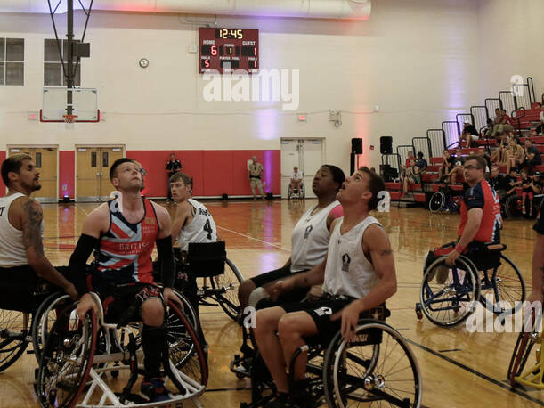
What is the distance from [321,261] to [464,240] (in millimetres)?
1608

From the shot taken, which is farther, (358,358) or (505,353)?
(505,353)

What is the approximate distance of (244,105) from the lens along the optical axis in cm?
2129

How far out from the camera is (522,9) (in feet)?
67.1

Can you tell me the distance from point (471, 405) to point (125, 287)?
72.2 inches

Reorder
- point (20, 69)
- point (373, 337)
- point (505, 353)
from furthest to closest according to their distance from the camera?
point (20, 69)
point (505, 353)
point (373, 337)

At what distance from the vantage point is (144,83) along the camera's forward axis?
20521mm

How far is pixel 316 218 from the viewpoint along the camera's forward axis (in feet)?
13.8

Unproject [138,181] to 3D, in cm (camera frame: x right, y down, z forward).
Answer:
(-69, -12, 381)

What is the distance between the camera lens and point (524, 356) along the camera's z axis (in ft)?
13.5

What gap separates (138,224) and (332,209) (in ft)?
3.47

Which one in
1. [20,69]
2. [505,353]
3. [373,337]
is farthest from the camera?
[20,69]

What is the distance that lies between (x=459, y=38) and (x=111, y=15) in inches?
417

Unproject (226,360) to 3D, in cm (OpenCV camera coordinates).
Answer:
(-29, 99, 482)

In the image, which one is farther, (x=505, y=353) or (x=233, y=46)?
(x=233, y=46)

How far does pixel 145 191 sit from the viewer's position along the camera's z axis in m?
20.4

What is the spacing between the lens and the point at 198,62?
2078cm

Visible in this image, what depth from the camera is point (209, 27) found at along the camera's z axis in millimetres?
20700

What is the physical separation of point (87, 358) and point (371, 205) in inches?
59.9

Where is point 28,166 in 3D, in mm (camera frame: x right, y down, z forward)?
(-1439, -226, 4320)

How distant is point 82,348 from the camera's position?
3703 millimetres

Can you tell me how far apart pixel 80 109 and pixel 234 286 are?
1190 cm
